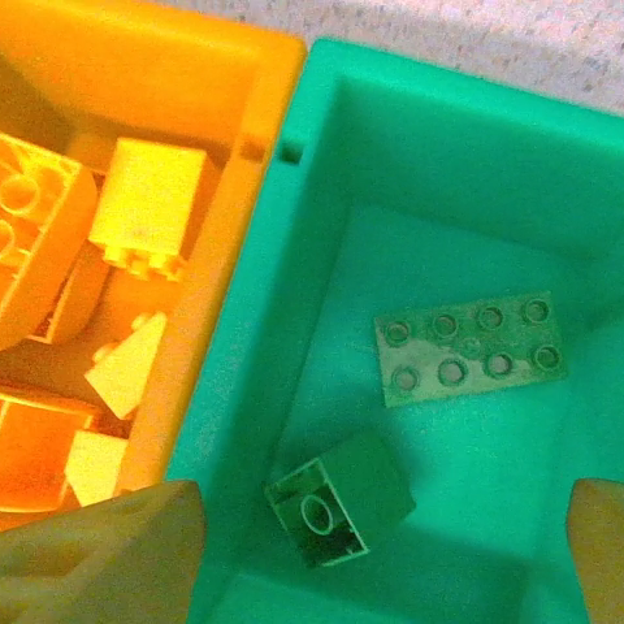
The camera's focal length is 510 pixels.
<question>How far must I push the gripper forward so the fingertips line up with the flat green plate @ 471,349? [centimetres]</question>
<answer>around 8.5 centimetres</answer>
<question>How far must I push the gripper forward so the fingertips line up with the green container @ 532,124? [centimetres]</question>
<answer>around 6.8 centimetres</answer>
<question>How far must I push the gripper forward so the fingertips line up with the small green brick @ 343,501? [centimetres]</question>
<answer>around 4.4 centimetres</answer>
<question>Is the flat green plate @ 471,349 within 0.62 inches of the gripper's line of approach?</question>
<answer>no</answer>
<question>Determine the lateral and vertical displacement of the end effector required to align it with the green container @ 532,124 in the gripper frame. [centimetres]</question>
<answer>right: 3.7 centimetres / up: 5.9 centimetres</answer>
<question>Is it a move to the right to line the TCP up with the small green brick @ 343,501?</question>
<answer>no</answer>
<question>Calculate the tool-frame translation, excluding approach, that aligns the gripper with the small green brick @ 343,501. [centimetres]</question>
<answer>left: 1.2 centimetres / down: 4.4 centimetres</answer>
